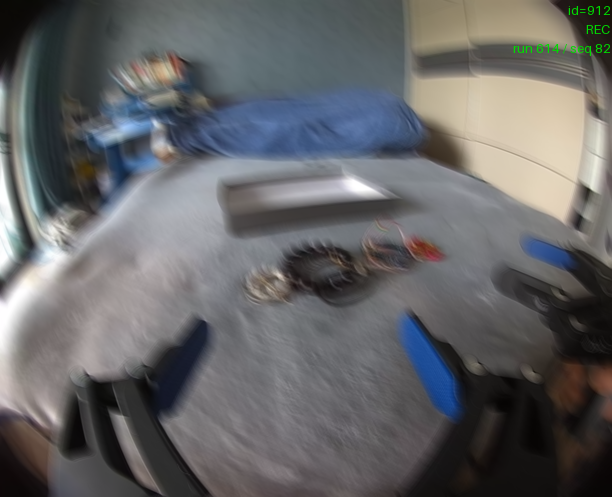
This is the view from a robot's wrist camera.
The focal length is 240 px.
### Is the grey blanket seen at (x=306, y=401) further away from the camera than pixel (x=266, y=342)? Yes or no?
no

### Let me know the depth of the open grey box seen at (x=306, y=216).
Looks like 354 mm.

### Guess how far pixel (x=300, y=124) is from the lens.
Its depth is about 1039 mm.

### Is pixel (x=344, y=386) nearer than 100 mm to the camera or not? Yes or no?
no

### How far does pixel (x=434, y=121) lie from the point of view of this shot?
It's about 1538 mm away.

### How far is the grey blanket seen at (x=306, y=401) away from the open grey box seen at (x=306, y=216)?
Estimated: 269 mm.

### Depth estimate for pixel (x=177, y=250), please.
It's 302 mm away.

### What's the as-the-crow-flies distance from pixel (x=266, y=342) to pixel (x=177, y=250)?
208 mm

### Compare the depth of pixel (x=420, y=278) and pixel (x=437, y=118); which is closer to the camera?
That would be pixel (x=420, y=278).

